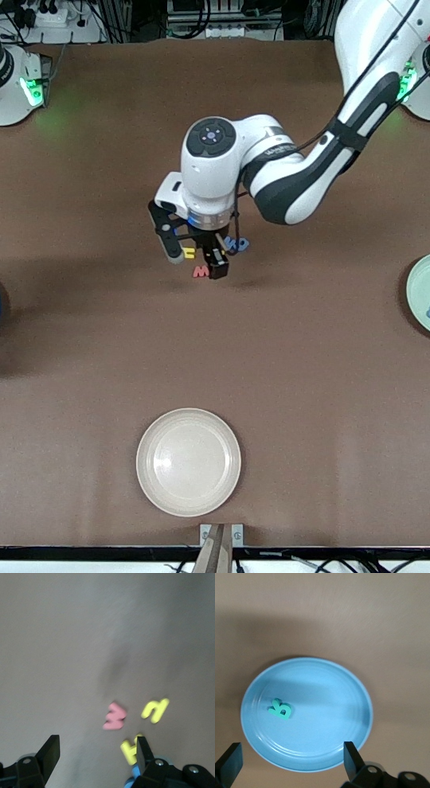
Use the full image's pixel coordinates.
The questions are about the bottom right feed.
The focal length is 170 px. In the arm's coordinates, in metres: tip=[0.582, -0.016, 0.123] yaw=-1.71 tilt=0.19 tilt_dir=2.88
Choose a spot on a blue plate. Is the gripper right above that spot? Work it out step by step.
Blue plate: pixel (339, 707)
Spot straight below the gripper: (298, 698)
Error right in the picture: about 0.064 m
Error up in the picture: about -0.016 m
Picture right, in the arm's axes = (cos(yaw), sin(yaw)) = (cos(-1.71), sin(-1.71)) = (-0.139, -0.990)
Picture up, in the arm's axes = (-sin(yaw), cos(yaw)) = (0.990, -0.139)
Move = error right * picture right + error up * picture up = 0.064 * (-0.139, -0.990) + (-0.016) * (0.990, -0.139) = (-0.025, -0.061) m
Goal = tip + move = (0.582, -0.016) + (-0.025, -0.061) = (0.557, -0.077) m
Length of the move = sqrt((-0.025)^2 + (-0.061)^2) = 0.066 m
Lined up (within 0.02 m)? 0.066 >= 0.02, so no
